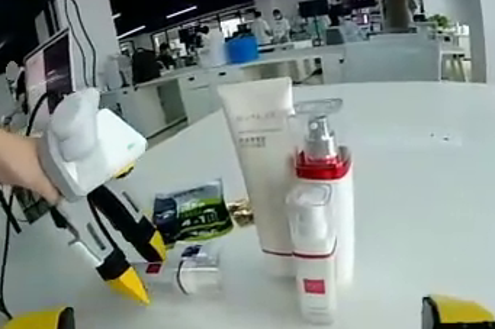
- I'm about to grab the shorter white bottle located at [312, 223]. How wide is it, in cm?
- Best guess: 2.8 centimetres.
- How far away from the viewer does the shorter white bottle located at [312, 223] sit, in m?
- Roughly 0.185 metres from the viewpoint.
